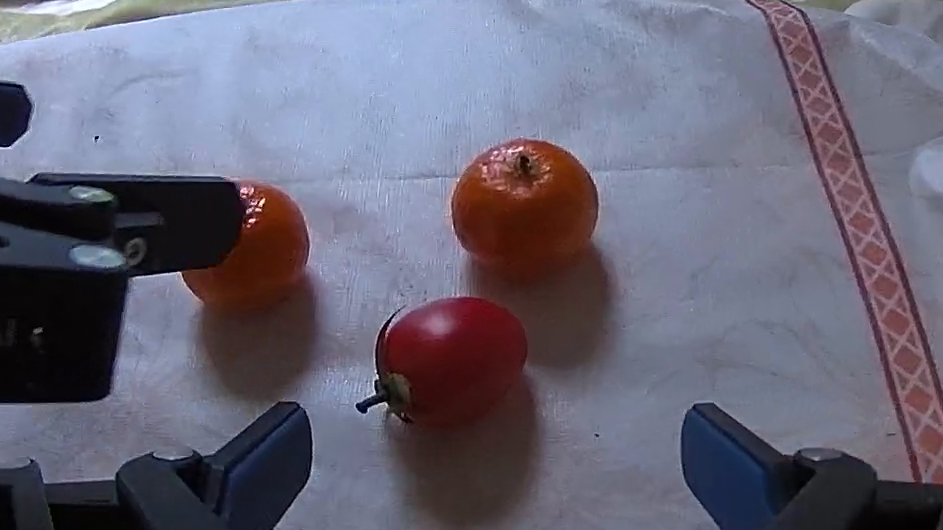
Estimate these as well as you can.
Could the gripper sweep through the whole right half of the photo and hit the part of the cloth at (843,240)?
=> yes
In a per-half count of items, which half's total, left or right, does the cloth at (843,240) not add to?
=> left
